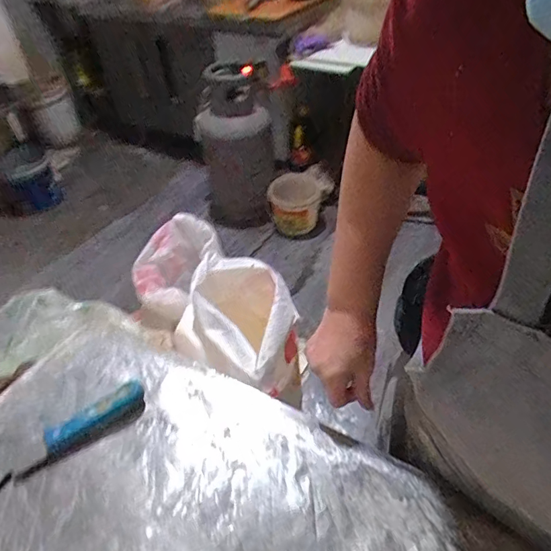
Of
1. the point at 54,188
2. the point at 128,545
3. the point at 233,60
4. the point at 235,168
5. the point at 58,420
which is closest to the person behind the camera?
the point at 128,545

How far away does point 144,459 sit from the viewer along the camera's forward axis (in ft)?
1.508

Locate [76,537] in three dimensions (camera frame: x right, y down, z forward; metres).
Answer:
(-0.190, 0.250, 0.411)

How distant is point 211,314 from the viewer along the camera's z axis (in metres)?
0.913

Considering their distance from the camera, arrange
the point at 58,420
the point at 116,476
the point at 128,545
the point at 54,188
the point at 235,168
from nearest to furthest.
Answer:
the point at 128,545
the point at 116,476
the point at 58,420
the point at 235,168
the point at 54,188

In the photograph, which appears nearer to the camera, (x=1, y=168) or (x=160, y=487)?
(x=160, y=487)

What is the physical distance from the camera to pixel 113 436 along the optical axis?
481mm

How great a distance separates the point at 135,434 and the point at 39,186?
2193 mm

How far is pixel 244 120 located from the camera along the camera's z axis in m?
1.687

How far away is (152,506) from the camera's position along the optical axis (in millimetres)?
427

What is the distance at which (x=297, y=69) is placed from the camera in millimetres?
1727

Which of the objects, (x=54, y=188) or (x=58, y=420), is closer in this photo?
(x=58, y=420)

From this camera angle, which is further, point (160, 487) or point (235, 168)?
point (235, 168)

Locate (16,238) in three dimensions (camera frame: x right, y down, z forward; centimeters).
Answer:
(-122.2, -17.6, 203.7)

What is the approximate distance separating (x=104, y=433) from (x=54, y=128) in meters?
2.114

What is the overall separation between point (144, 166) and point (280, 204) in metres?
1.129

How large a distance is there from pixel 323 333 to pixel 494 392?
0.853 ft

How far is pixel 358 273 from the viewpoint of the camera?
47.0 centimetres

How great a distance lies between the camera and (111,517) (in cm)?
42.3

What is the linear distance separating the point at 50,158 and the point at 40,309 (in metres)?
1.647

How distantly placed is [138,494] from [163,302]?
75.1cm

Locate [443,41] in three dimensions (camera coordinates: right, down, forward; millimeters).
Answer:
(95, -133, 245)

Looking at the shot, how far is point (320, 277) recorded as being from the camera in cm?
170.9
